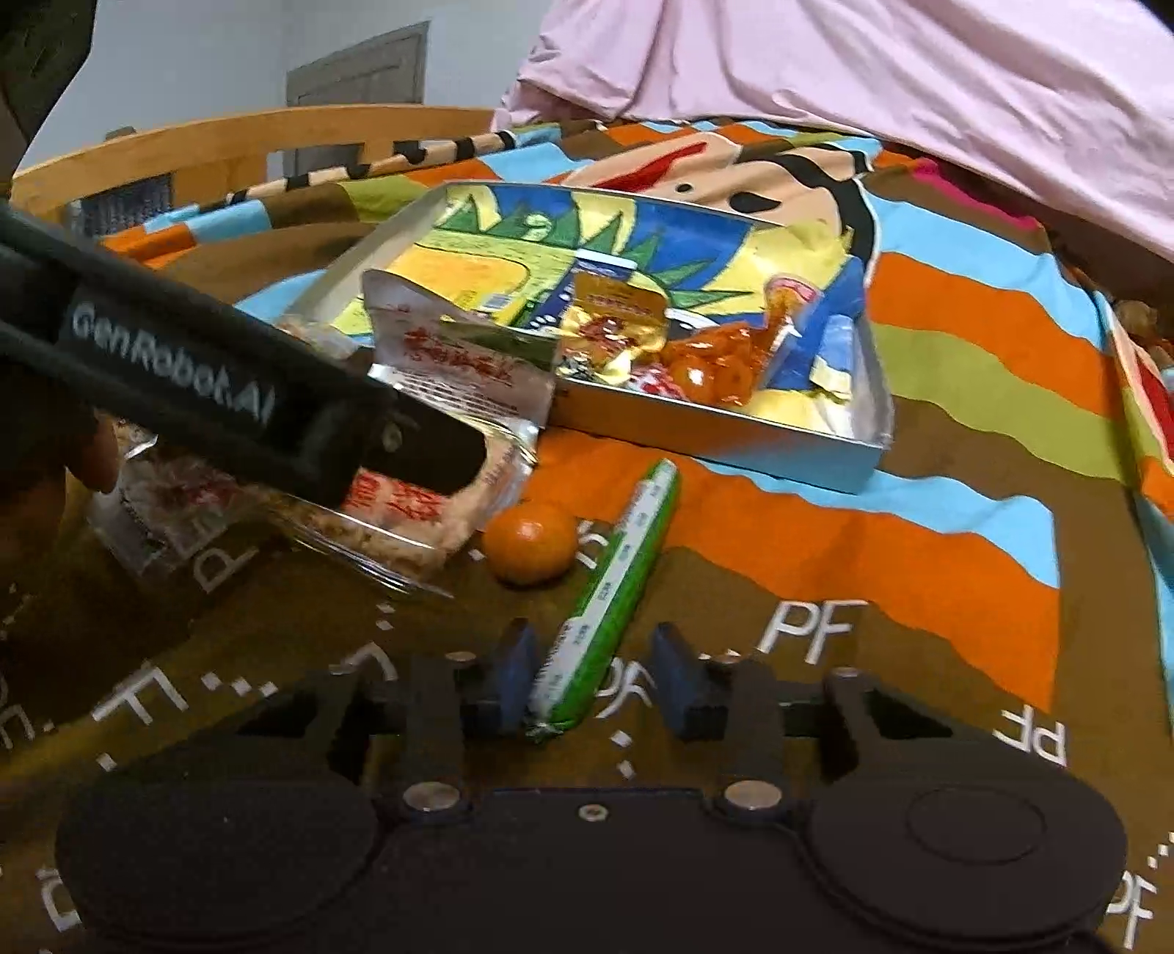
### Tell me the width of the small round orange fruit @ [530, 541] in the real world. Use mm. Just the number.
34

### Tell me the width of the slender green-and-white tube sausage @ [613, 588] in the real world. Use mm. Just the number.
17

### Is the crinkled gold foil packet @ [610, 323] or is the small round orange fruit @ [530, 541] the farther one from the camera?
crinkled gold foil packet

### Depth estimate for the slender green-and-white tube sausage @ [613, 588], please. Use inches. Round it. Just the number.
7

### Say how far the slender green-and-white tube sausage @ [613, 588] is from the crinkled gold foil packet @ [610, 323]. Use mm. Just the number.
180

